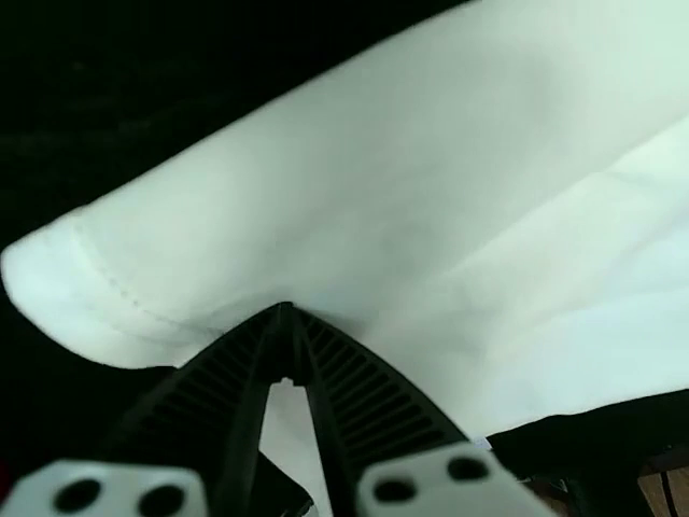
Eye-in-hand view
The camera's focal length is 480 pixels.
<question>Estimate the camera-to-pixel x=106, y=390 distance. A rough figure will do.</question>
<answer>0.15 meters</answer>
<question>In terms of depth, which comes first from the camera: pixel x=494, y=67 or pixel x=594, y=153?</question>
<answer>pixel x=494, y=67</answer>
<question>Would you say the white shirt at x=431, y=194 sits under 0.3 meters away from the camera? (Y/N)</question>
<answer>Y</answer>
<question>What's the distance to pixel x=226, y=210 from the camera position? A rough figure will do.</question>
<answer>0.13 meters</answer>
